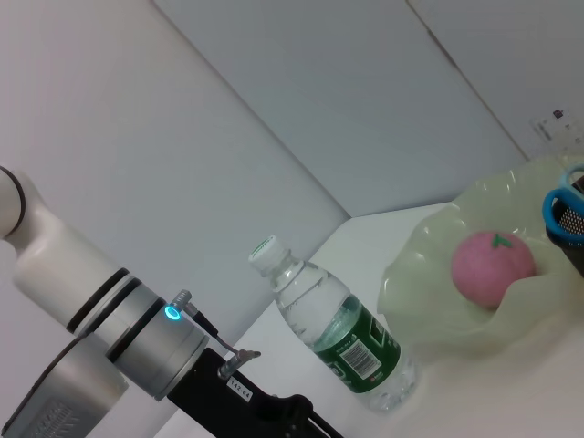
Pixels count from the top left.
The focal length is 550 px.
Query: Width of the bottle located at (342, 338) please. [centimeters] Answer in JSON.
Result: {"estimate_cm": 5.8}
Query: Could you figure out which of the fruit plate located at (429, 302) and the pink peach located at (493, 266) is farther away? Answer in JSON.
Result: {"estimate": "fruit plate"}
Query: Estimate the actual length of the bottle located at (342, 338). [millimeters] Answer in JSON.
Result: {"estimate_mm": 180}
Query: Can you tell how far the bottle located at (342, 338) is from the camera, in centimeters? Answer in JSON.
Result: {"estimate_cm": 45.2}
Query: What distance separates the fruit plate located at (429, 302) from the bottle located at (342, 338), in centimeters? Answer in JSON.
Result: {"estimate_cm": 11.6}
